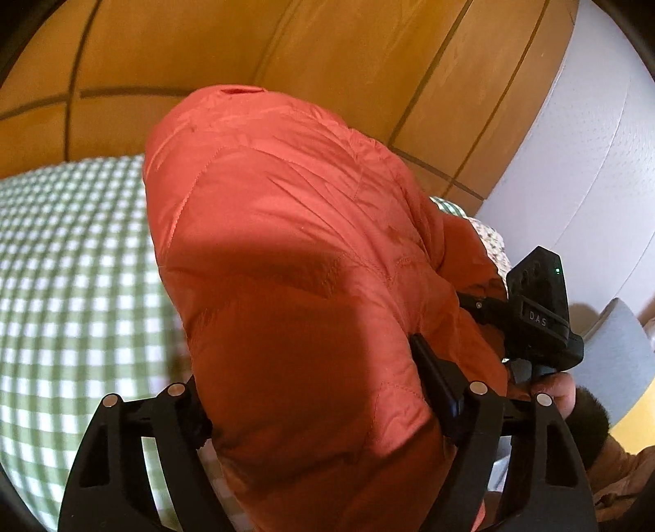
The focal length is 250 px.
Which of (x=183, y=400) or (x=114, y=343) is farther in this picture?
(x=114, y=343)

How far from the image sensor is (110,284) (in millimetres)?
212

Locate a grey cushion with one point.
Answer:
(618,340)

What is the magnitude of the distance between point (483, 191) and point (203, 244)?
1.174m

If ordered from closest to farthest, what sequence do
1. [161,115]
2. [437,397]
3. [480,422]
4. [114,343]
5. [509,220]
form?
[480,422], [437,397], [114,343], [161,115], [509,220]

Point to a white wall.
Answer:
(594, 164)

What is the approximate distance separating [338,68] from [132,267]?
48.2cm

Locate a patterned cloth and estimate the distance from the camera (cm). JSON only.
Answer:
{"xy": [491, 242], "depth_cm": 81.2}

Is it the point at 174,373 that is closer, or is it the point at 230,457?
the point at 230,457

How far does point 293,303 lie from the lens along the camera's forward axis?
0.077m

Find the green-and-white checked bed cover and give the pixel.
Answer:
(74, 266)

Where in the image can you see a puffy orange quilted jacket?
(287, 229)

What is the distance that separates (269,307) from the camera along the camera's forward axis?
0.075 metres

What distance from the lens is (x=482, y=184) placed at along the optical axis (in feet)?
2.870

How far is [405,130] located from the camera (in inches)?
21.70

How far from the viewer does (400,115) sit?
508mm

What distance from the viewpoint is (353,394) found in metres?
0.069

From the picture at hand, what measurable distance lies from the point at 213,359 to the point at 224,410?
0.054 ft

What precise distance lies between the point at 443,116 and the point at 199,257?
729 mm

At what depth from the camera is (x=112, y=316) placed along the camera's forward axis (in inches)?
7.78

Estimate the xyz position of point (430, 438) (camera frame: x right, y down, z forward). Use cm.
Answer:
(3.4, 5.5, 6.6)

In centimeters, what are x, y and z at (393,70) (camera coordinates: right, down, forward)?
(14.3, -43.6, 40.0)
